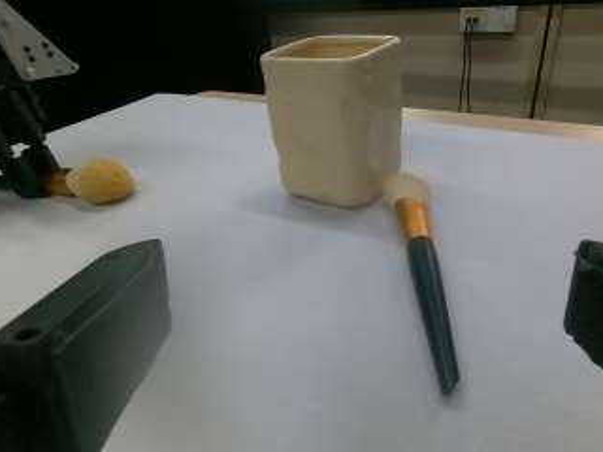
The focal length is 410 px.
In terms of distance from the camera, does the cream square cup seen at <336, 117> exceed the spot at pixel <321, 193>?
=> no
Are the camera and the spot at pixel <421, 307> less than 30 centimetres apart?
=> yes
Checking: how far is the spot at pixel <436, 100> from my camera right now? Roughly is fine. Say it as you would aloud.
=> one hundred fifty centimetres
What's the distance from my viewpoint to the spot at pixel <300, 145>? Roughly is fine. Say it as you would aloud.
=> twenty-nine centimetres
If I'm looking through this camera, how far away is the spot at pixel <490, 287>? Roughly is fine. Say it as you would aloud.
=> twenty-two centimetres
Estimate the distance between the camera and the spot at pixel <581, 189>. Roughly is fine. Say it as you would aloud.
=> twenty-nine centimetres
Please report the distance between the lens and the spot at pixel <353, 247>. Roughly is fine. Say it as you would aloud.
=> twenty-seven centimetres
